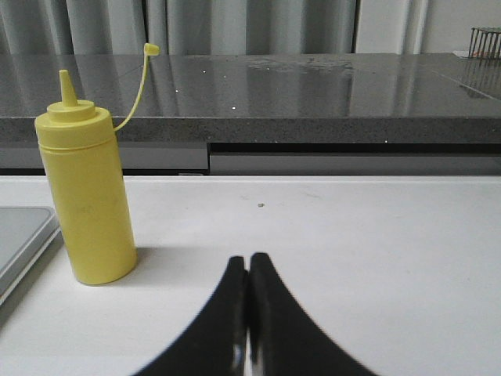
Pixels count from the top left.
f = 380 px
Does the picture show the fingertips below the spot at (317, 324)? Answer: No.
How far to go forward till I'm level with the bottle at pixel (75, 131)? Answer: 0.206m.
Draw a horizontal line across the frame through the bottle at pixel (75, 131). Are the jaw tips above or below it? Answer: The jaw tips appear below the bottle at pixel (75, 131) in the frame.
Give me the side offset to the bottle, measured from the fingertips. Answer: 0.143m to the left to line up with the bottle.
